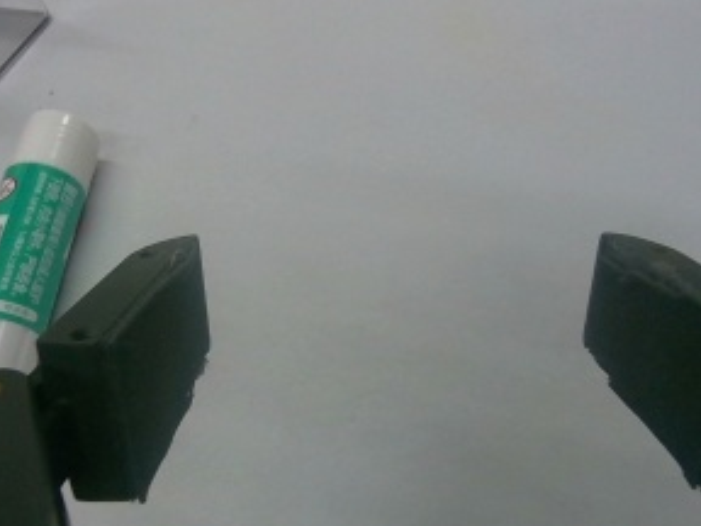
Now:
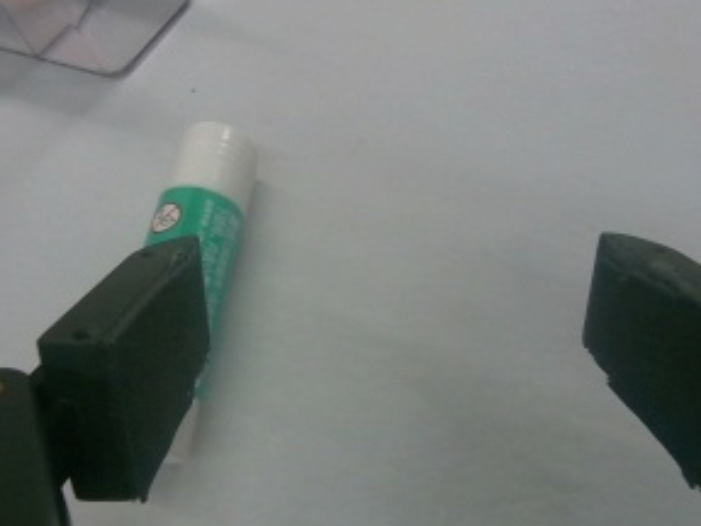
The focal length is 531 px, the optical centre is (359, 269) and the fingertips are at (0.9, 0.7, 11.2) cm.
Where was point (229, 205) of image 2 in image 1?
[63, 176]
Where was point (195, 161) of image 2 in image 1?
[35, 143]
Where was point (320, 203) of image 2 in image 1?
[157, 172]
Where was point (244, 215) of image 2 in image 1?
[84, 187]
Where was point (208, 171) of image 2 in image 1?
[46, 150]
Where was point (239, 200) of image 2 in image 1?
[76, 173]
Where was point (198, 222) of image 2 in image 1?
[32, 190]
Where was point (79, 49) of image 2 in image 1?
out of view
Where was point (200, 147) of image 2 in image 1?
[41, 131]
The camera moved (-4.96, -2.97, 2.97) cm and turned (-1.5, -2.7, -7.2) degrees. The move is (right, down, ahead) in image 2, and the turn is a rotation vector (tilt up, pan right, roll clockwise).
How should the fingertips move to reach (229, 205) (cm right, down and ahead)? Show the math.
Same point in image 1: (63, 176)
Lens distortion: small
Without the rotation = (63, 176) rotated by (1.5, 2.7, 7.2) degrees = (108, 130)
Shift in x = 108 - 229 = -121 px
Pixels from centre = 108 - 359 = -251 px
Depth = (focal length * move right - pixels from centre * move ahead) / shift = (531 * (-4.96) - (-251) * 2.97) / (-121) = (-2633.76 - (-745.47)) / (-121) = -1888.29 / (-121) = 15.6 cm
Right of the camera = (x - centre x) * depth / focal length = (229 - 359) * 15.6 / 531 = -3.8 cm
Down from the camera = (y - centre y) * depth / focal length = (205 - 269) * 15.6 / 531 = -1.9 cm
Offset = (right, down, depth) - fingertips = (-3.8, -1.9, 15.6) - (0.9, 0.7, 11.2) = (-4.7, -2.6, 4.4) cm
Between the fingers? no
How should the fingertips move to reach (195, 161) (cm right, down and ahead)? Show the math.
Same point in image 1: (35, 143)
Lens distortion: small
Without the rotation = (35, 143) rotated by (1.5, 2.7, 7.2) degrees = (85, 94)
Shift in x = 85 - 195 = -110 px
Pixels from centre = 85 - 359 = -274 px
Depth = (focal length * move right - pixels from centre * move ahead) / shift = (531 * (-4.96) - (-274) * 2.97) / (-110) = (-2633.76 - (-813.78)) / (-110) = -1819.98 / (-110) = 16.5 cm
Right of the camera = (x - centre x) * depth / focal length = (195 - 359) * 16.5 / 531 = -5.1 cm
Down from the camera = (y - centre y) * depth / focal length = (161 - 269) * 16.5 / 531 = -3.4 cm
Offset = (right, down, depth) - fingertips = (-5.1, -3.4, 16.5) - (0.9, 0.7, 11.2) = (-6.0, -4.1, 5.3) cm
Between the fingers? no
